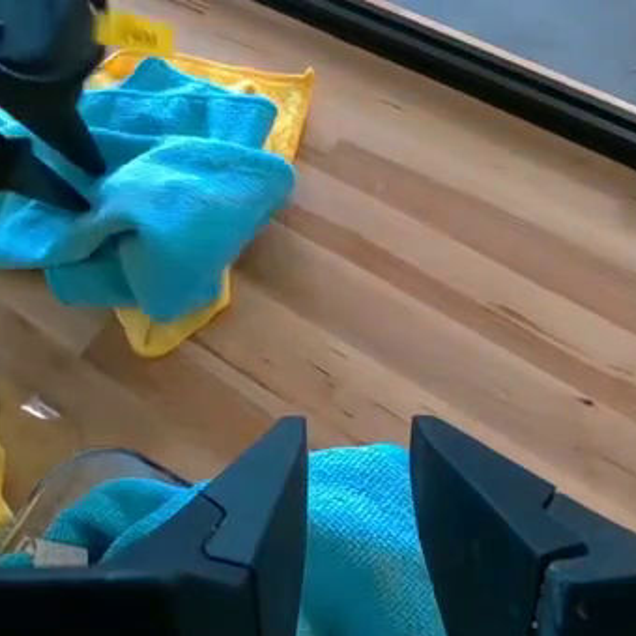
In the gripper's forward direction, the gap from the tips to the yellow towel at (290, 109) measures 32.4 centimetres.
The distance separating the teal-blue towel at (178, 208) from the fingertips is 22.7 centimetres.
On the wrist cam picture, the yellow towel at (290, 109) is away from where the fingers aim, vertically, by 5.7 centimetres up.
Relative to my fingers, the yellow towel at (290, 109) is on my left.
